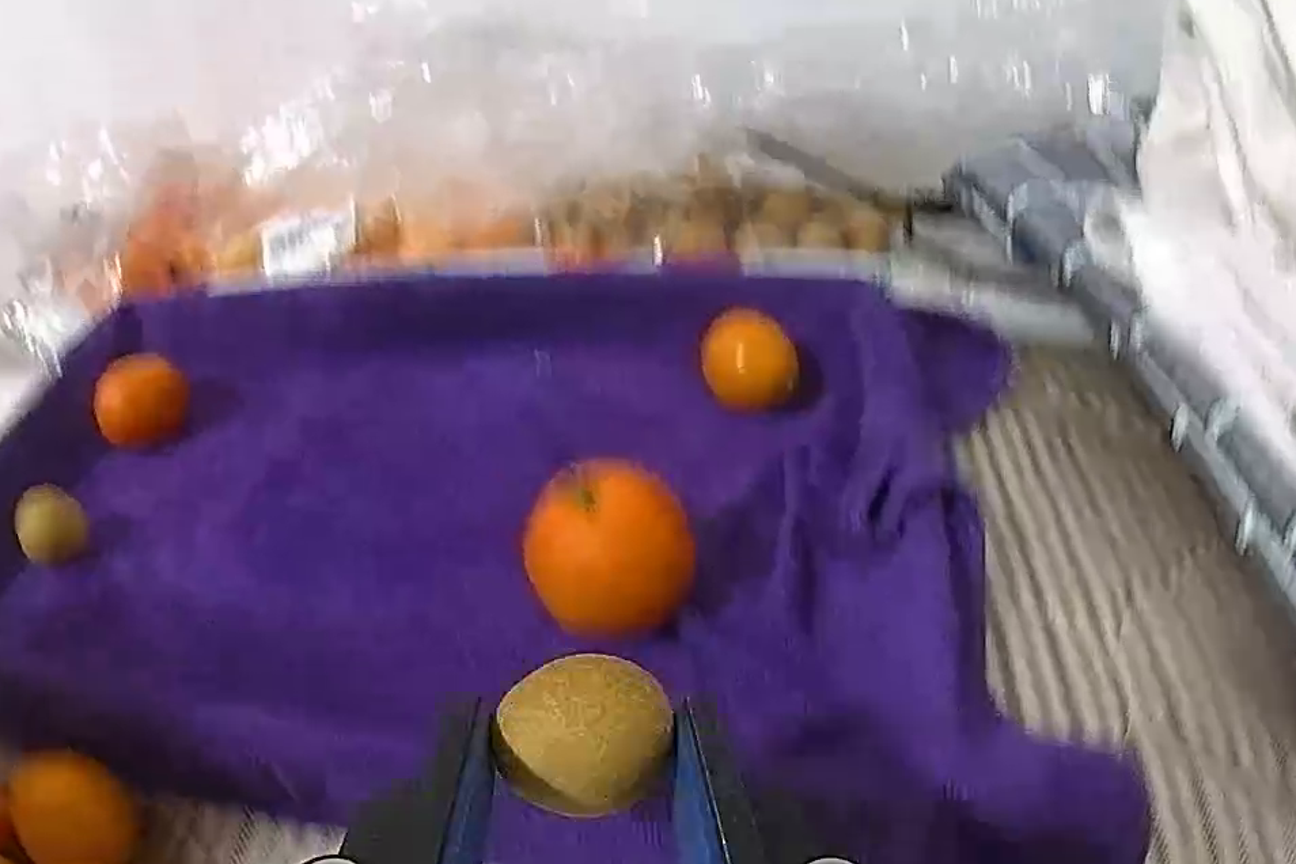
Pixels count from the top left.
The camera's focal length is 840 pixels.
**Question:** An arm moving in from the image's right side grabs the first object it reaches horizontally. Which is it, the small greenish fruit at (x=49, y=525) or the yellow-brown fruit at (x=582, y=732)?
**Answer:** the yellow-brown fruit

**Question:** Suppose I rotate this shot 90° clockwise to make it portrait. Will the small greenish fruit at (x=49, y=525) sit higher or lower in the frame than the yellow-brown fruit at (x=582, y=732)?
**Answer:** higher

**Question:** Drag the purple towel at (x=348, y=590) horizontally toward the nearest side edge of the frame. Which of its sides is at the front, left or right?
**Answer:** left

